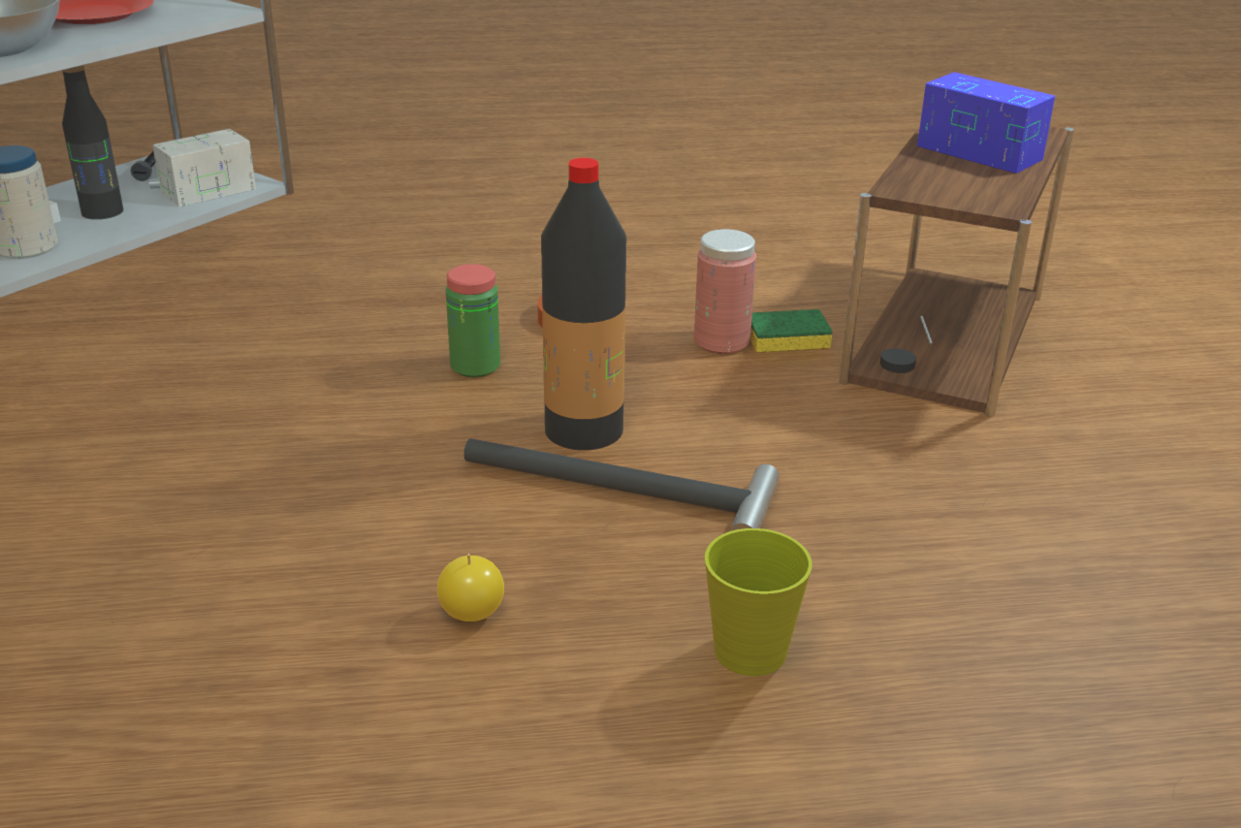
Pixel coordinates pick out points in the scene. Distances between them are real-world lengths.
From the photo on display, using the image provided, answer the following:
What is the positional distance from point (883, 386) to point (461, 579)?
62.4cm

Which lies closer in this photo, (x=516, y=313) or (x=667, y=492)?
(x=667, y=492)

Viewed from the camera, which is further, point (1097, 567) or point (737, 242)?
point (737, 242)

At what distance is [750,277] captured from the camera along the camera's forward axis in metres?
1.555

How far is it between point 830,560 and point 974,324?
1.782ft

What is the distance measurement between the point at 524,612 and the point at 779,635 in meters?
0.239

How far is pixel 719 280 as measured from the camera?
1542 mm

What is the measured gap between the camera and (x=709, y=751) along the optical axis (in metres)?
1.025

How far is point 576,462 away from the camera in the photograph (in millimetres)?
1337

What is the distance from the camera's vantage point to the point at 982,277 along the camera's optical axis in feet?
5.912

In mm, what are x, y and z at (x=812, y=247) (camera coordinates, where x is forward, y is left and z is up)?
(1884, -281, 243)

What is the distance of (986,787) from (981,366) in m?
0.673

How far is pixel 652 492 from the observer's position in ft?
4.314

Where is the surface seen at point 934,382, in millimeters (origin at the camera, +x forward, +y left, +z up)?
(1517, -369, 37)

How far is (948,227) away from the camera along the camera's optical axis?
195.7 cm

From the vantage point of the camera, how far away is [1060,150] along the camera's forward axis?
1567 mm

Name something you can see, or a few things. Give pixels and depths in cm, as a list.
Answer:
- cup (753, 615): 105.4 cm
- jar (473, 320): 149.4 cm
